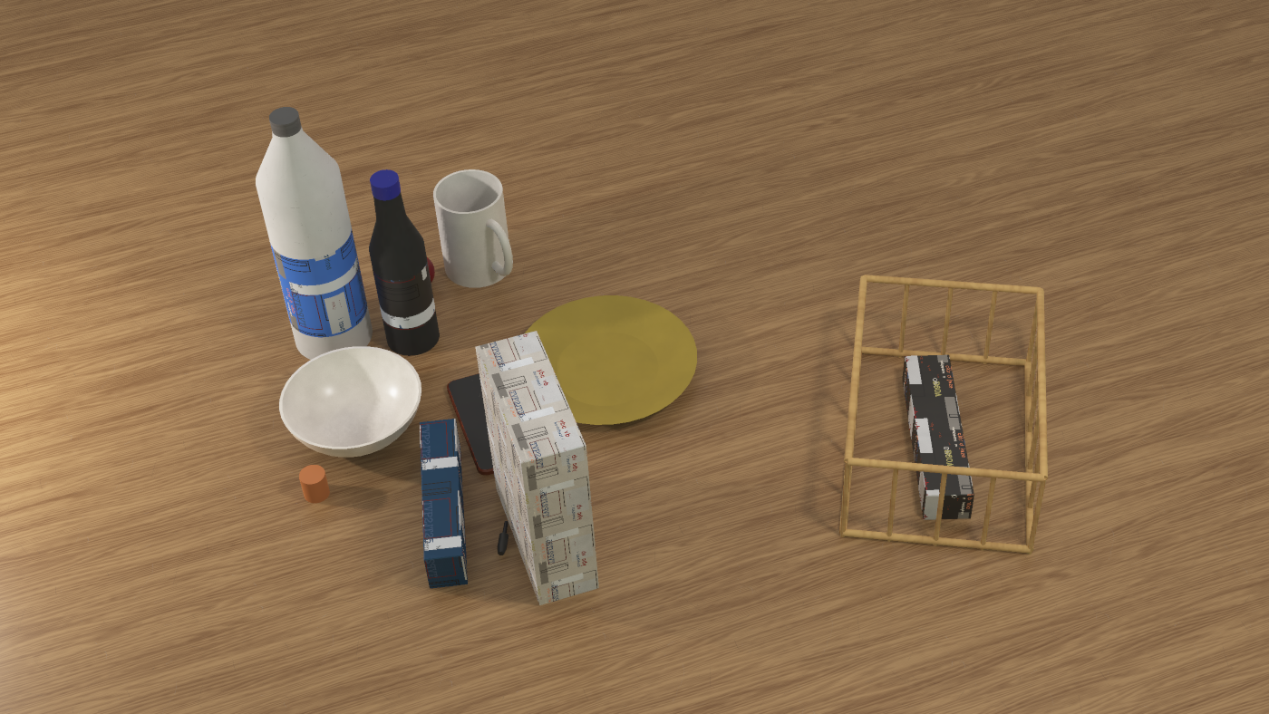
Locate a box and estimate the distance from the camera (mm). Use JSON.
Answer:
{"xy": [442, 504], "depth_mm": 1726}

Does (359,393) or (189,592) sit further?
(359,393)

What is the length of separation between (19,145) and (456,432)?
843 mm

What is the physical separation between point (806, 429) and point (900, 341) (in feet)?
0.50

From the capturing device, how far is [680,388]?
1.86m

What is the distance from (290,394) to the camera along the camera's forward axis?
1853 mm

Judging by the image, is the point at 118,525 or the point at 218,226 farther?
the point at 218,226

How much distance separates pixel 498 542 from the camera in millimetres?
1737

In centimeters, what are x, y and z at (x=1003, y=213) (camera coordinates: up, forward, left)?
(17.2, 207.5, -44.3)

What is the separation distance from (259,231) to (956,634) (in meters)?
0.98

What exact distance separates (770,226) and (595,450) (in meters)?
0.41

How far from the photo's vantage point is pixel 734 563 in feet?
5.63

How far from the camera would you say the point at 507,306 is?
1.99 meters

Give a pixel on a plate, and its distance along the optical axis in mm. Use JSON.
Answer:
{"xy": [617, 357], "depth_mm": 1922}

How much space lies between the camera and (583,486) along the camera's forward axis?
1.59 m

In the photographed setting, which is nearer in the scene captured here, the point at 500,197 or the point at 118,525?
the point at 118,525

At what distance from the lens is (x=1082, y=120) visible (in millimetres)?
2195

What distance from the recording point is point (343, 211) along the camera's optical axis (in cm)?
182.8

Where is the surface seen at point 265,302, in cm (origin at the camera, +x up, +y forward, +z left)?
(6.4, 201.6, 43.1)
